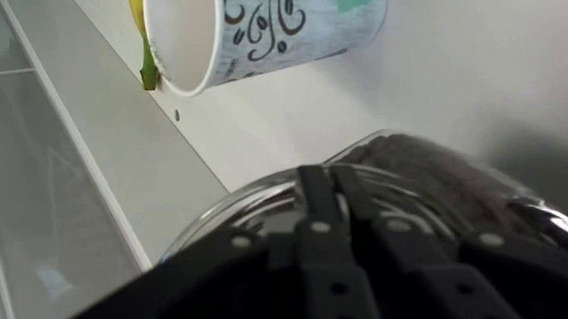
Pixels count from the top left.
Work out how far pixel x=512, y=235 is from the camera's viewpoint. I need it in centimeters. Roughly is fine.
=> Depth: 13 cm.
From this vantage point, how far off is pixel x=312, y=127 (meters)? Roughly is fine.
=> Its depth is about 0.39 m.
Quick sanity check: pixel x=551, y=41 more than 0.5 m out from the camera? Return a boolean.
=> false
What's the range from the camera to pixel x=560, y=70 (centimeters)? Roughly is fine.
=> Its depth is about 24 cm.
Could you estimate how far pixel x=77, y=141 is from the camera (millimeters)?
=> It's roughly 546 mm from the lens.
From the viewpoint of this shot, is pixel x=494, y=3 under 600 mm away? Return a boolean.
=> true
